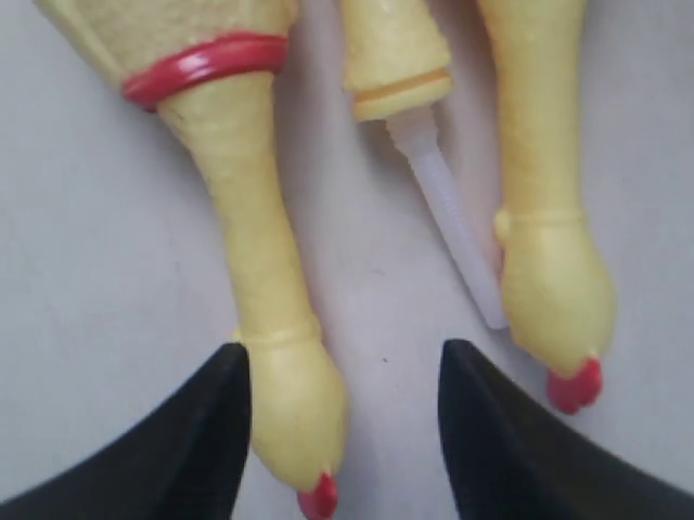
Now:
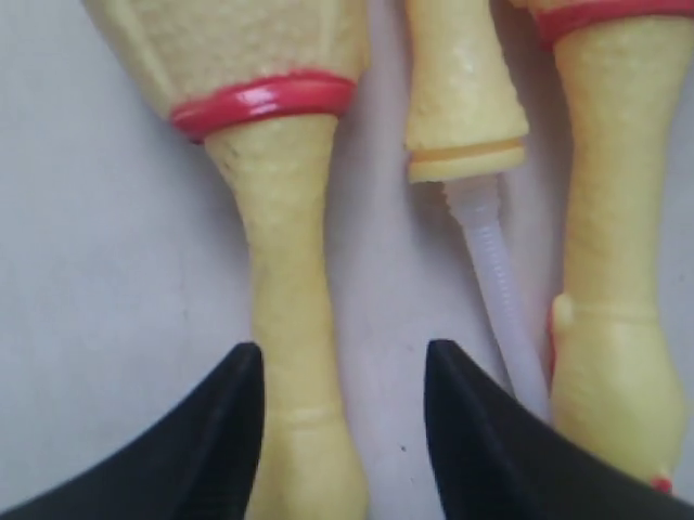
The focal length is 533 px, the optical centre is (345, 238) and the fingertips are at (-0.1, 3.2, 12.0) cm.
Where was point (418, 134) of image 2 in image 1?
[351, 77]
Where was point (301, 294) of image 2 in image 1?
[262, 234]
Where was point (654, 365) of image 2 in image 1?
[578, 260]
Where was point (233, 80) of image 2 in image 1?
[166, 52]
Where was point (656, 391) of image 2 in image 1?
[580, 283]
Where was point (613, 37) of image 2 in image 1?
out of view
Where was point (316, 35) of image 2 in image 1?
[235, 1]
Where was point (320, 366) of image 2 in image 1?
[288, 295]
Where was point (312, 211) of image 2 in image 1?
[262, 161]
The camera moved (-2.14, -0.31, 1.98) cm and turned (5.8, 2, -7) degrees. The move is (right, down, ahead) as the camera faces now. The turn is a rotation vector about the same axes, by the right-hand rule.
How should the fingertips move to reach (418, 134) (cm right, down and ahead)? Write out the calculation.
In image 1: (351, 77)
Lens distortion: small
With the camera's turn undone = (351, 77) rotated by (-5.8, -2, 7) degrees = (348, 135)
Shift in x = 348 − 418 = -70 px
Pixels from centre = 348 − 345 = 3 px
Depth = (focal length × move right − pixels from centre × move ahead) ÷ shift = (533 × (-2.14) − 3 × 1.98) ÷ (-70) = (-1140.62 − 5.94) ÷ (-70) = -1146.56 ÷ (-70) = 16.4 cm
Right of the camera = (x − centre x) × depth ÷ focal length = (418 − 345) × 16.4 ÷ 533 = 2.2 cm
Down from the camera = (y − centre y) × depth ÷ focal length = (134 − 238) × 16.4 ÷ 533 = -3.2 cm
Offset = (right, down, depth) − fingertips = (2.2, -3.2, 16.4) − (-0.1, 3.2, 12.0) = (2.3, -6.4, 4.4) cm
Between the fingers? no
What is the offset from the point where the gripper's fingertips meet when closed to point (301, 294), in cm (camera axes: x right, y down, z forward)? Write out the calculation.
In image 1: (262, 234)
Lens distortion: small
With the camera's turn undone = (262, 234) rotated by (-5.8, -2, 7) degrees = (240, 277)
Shift in x = 240 − 301 = -61 px
Pixels from centre = 240 − 345 = -105 px
Depth = (focal length × move right − pixels from centre × move ahead) ÷ shift = (533 × (-2.14) − (-105) × 1.98) ÷ (-61) = (-1140.62 − (-207.9)) ÷ (-61) = -932.72 ÷ (-61) = 15.3 cm
Right of the camera = (x − centre x) × depth ÷ focal length = (301 − 345) × 15.3 ÷ 533 = -1.3 cm
Down from the camera = (y − centre y) × depth ÷ focal length = (294 − 238) × 15.3 ÷ 533 = 1.6 cm
Offset = (right, down, depth) − fingertips = (-1.3, 1.6, 15.3) − (-0.1, 3.2, 12.0) = (-1.2, -1.6, 3.3) cm
Between the fingers? no
